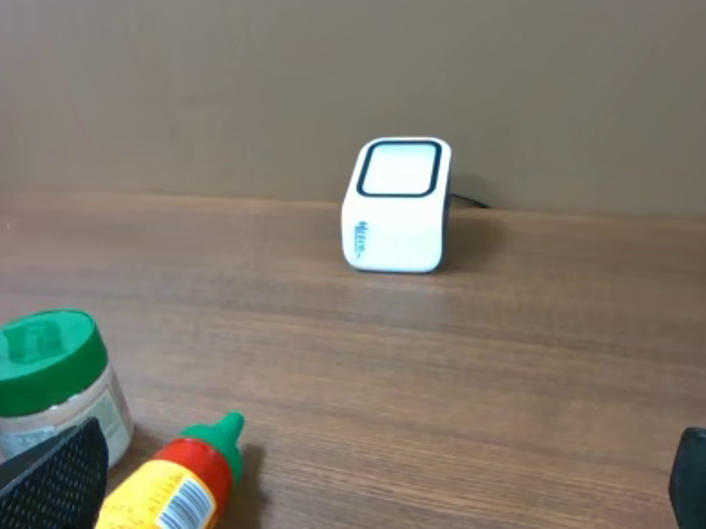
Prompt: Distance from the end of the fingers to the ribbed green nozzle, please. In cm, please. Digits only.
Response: 24.7

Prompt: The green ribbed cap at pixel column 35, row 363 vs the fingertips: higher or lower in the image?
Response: higher

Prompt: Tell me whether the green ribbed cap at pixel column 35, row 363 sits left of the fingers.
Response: yes

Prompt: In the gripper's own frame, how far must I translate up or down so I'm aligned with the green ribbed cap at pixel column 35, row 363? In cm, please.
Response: 10.9 down

